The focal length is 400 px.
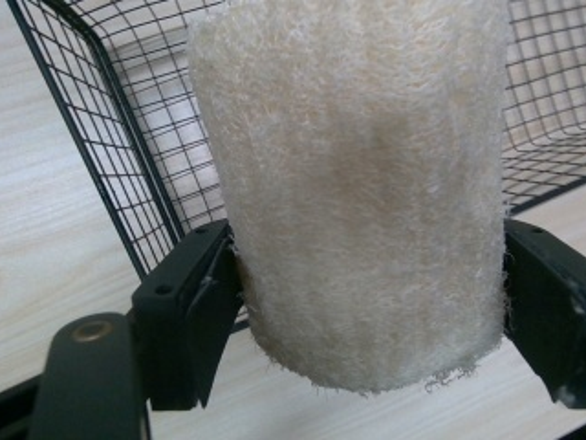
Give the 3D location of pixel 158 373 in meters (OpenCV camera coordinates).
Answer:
(-0.023, 0.026, 0.070)

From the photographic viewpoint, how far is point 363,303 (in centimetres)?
6.5

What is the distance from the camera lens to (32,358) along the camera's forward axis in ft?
0.738

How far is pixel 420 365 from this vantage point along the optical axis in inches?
2.69

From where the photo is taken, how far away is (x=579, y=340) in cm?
5.8

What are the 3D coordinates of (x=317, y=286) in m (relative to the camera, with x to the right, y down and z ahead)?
(0.004, 0.011, 0.067)

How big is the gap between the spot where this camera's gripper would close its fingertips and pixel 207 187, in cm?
13.8

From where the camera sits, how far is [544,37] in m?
0.251

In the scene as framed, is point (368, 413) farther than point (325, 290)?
Yes

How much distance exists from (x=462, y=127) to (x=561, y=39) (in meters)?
0.276

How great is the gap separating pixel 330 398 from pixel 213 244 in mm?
201

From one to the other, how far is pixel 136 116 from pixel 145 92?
0.045 ft

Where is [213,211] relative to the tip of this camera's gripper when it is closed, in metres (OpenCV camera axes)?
(-0.065, -0.011, 0.120)

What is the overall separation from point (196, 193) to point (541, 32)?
0.247m

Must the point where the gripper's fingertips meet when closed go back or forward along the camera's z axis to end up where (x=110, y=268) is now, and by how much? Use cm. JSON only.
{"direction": "forward", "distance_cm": 11.5}

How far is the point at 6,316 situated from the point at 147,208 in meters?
0.092

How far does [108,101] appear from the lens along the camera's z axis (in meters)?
0.218

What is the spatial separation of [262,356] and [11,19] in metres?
0.222

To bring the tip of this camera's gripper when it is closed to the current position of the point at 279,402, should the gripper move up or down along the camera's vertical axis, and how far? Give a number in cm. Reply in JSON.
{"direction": "down", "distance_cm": 10.6}

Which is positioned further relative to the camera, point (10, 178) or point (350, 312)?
point (10, 178)

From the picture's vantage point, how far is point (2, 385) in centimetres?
22.4

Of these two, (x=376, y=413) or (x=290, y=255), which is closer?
(x=290, y=255)

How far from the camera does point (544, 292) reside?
0.066 m

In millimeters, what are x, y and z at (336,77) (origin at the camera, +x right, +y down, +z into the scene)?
(6, -19, 51)

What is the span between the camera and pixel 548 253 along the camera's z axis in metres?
0.068
